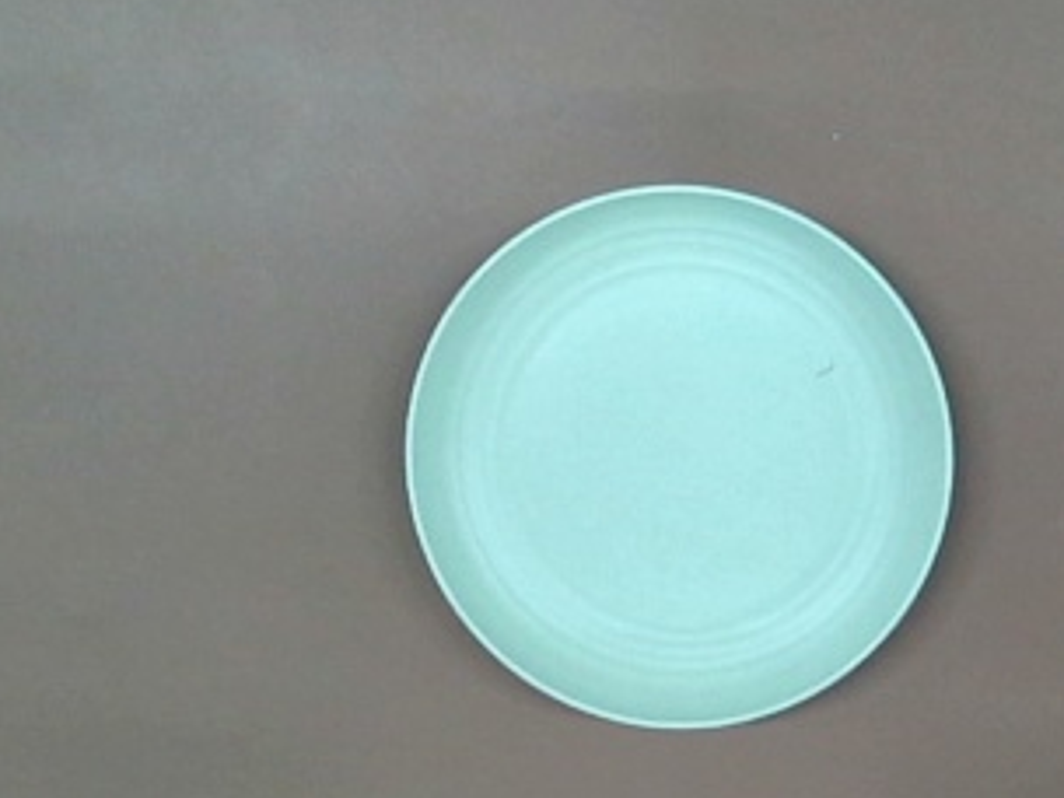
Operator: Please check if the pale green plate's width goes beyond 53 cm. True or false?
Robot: False
